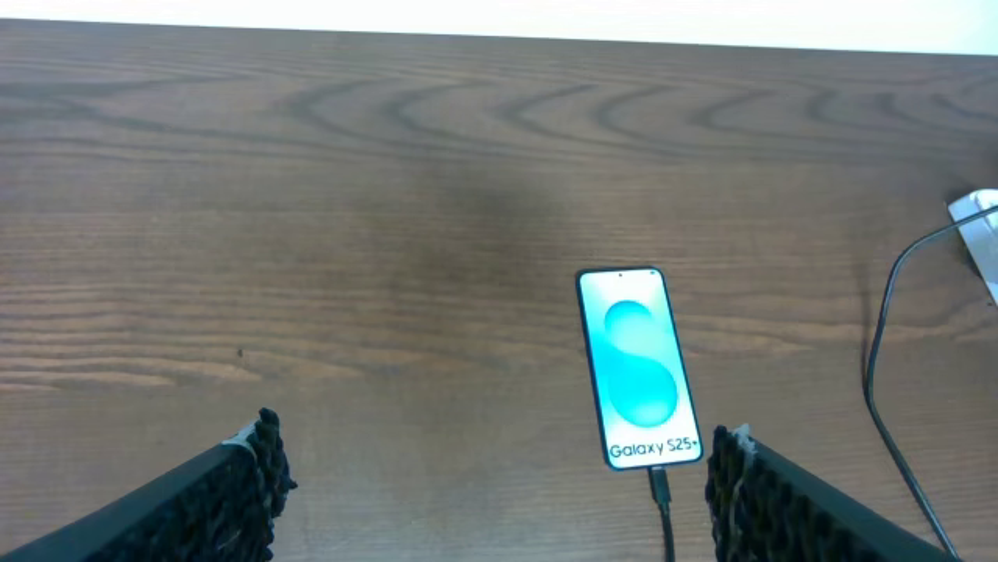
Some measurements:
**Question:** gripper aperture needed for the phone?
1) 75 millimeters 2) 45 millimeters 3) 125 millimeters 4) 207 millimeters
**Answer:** 1

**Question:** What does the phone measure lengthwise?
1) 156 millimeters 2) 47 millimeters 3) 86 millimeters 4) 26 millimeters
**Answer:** 1

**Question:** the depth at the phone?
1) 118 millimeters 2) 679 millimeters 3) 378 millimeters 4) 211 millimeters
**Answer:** 3

